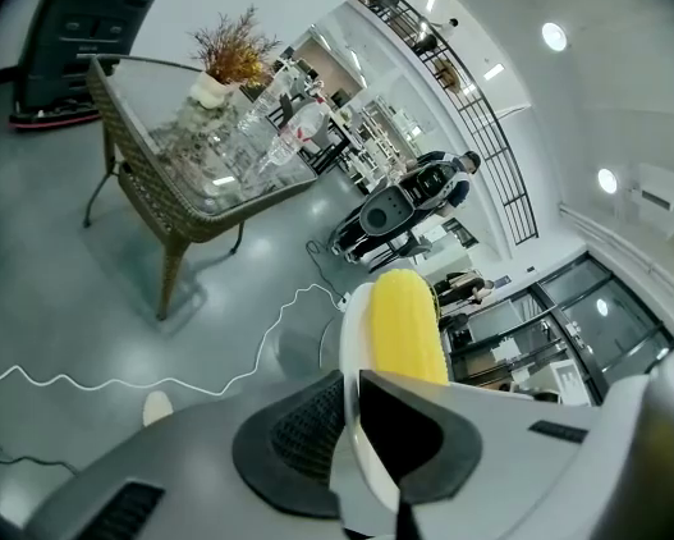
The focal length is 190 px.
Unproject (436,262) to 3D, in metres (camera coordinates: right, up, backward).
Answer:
(2.892, 0.222, -5.204)

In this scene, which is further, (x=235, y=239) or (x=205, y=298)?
(x=235, y=239)

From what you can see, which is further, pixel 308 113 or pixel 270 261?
pixel 270 261

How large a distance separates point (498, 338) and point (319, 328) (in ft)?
14.12

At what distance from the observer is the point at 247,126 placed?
0.54 meters

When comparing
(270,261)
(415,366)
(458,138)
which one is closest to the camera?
(415,366)

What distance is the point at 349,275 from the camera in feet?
6.38

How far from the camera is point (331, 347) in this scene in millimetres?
1255

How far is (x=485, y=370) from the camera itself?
9.917 feet

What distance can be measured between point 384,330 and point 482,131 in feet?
18.10

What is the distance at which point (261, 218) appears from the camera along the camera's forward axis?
1.37 metres

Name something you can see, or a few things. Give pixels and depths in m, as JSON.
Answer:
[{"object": "corn", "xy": [403, 326], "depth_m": 0.125}]

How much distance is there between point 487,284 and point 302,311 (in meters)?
4.65

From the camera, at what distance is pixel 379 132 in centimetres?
364.4

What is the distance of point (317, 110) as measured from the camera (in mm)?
456

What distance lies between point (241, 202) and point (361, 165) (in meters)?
4.17

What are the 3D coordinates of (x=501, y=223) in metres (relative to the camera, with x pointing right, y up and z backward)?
(4.269, 1.267, -4.010)

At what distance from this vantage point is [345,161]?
12.689 feet
